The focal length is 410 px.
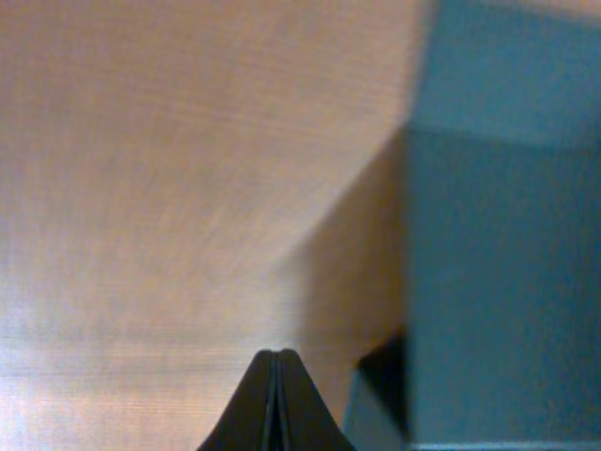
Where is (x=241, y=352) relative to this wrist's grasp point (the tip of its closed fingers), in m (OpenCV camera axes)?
(-0.034, 0.050, 0.173)

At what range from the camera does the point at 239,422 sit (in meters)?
0.061

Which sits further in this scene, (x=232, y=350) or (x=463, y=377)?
(x=232, y=350)

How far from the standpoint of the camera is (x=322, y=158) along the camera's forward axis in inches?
9.91

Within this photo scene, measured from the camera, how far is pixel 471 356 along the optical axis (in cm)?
23.1

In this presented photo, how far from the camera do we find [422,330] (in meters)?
0.227

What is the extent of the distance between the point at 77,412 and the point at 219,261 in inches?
5.33

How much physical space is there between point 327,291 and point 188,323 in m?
0.093

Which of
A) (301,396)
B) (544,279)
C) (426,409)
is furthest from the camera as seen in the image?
(544,279)

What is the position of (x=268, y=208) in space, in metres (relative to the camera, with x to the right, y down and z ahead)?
(-0.020, -0.010, 0.251)

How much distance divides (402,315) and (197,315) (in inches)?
5.58

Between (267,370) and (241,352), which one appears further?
(241,352)

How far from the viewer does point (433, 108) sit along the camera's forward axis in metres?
0.261

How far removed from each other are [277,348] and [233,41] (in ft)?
0.634

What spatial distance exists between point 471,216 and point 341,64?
4.76 inches

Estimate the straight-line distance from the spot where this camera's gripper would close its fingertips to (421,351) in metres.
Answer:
0.151

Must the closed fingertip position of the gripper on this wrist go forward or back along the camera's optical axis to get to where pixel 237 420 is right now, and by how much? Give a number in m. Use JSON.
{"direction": "back", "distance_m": 0.033}

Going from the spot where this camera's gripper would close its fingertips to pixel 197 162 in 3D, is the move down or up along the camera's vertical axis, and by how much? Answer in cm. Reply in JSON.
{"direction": "up", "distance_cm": 7.1}

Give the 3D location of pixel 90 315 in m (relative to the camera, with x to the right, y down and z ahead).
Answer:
(-0.128, 0.054, 0.240)

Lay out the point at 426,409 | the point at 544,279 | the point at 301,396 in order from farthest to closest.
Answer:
the point at 544,279 > the point at 426,409 > the point at 301,396

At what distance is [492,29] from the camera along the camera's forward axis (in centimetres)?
25.8

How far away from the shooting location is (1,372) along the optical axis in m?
0.235

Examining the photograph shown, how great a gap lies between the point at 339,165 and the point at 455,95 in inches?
3.42

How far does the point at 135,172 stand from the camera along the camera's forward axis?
229 millimetres

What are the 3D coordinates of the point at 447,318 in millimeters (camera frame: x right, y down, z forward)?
(82, 53, 232)

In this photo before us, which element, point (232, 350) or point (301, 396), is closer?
point (301, 396)

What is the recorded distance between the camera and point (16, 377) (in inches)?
9.38
